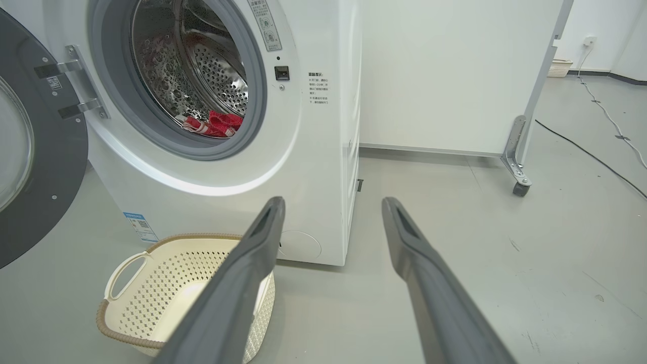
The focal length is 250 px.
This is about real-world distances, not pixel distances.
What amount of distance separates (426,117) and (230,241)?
2.548 feet

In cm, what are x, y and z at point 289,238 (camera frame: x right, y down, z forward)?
(-7.2, 13.0, 55.6)

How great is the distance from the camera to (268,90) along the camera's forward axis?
39.2cm

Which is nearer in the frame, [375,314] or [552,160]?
[375,314]

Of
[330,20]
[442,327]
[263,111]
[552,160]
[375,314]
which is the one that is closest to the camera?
[442,327]

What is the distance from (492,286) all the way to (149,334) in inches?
29.37

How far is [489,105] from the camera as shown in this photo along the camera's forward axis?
0.830 metres

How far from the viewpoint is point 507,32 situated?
69.8 centimetres

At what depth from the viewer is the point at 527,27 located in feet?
2.221

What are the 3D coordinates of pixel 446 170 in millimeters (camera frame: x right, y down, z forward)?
(489, -38, 975)

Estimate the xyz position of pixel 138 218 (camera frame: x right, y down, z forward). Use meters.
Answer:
(-0.462, 0.097, 0.617)

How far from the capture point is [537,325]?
1.600 ft

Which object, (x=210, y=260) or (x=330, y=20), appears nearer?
(x=330, y=20)

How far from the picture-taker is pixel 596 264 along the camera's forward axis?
59.1 centimetres

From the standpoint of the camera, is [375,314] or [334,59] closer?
[334,59]

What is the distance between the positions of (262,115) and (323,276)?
0.398m

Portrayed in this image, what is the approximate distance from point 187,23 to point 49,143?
473 millimetres

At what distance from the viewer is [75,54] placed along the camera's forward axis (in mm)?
408

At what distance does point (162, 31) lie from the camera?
2.045ft

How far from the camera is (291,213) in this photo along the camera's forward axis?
511mm

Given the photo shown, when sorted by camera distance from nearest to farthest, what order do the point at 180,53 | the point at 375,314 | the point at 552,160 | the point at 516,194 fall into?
the point at 375,314
the point at 180,53
the point at 516,194
the point at 552,160

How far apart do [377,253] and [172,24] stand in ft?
2.678

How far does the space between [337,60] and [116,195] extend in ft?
1.972
